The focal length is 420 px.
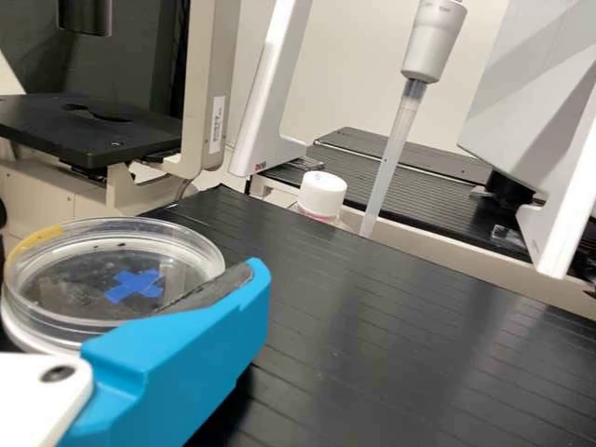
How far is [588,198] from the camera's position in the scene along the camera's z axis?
11.47 inches

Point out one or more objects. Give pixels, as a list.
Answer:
- dish (83,278)

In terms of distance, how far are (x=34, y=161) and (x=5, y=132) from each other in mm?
85

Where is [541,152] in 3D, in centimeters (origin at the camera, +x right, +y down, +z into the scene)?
(22.2, -6.4, 38.5)

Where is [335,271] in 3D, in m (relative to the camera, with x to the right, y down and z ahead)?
(0.023, 0.030, 0.257)

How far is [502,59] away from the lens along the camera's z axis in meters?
0.51

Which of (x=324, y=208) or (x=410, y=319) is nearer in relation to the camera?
(x=410, y=319)

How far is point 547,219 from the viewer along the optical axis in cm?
32.2

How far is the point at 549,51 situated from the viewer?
40.4 centimetres

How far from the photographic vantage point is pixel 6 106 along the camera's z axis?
37.9 centimetres

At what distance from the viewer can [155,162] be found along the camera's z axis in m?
0.37

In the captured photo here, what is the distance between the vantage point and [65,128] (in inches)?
14.03

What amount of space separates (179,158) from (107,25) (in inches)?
5.27

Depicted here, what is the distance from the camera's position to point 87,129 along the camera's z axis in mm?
365

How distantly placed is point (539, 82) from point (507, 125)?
5.6 centimetres

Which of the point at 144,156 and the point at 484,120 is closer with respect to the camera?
the point at 144,156

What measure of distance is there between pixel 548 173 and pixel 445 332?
0.751 ft

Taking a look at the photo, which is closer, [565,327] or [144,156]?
[565,327]
